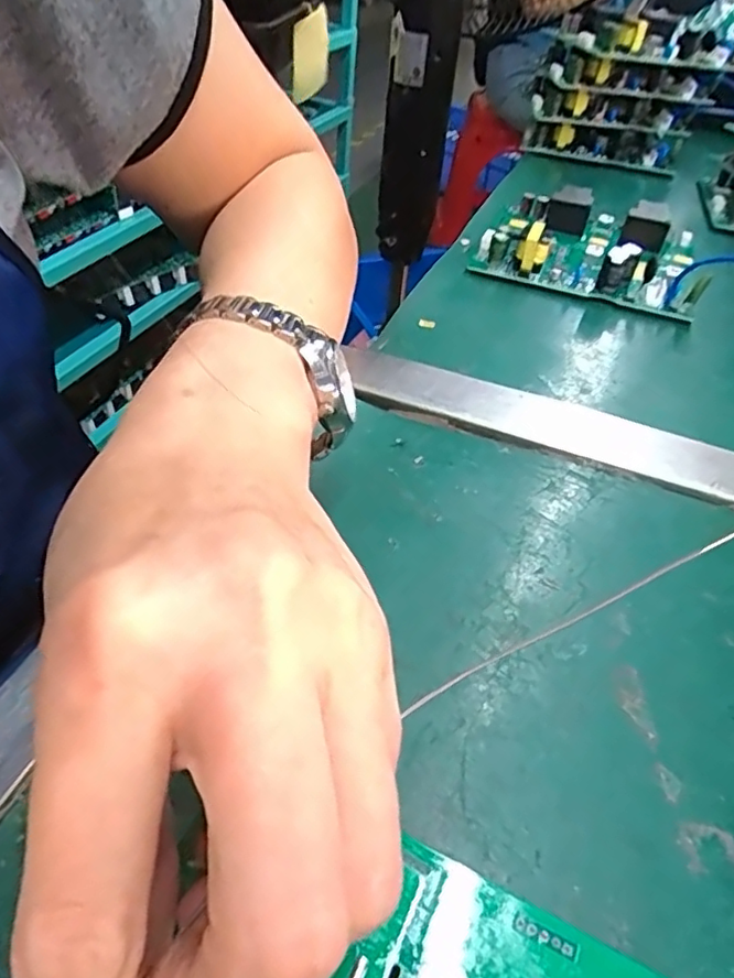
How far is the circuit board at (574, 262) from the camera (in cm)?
40.0
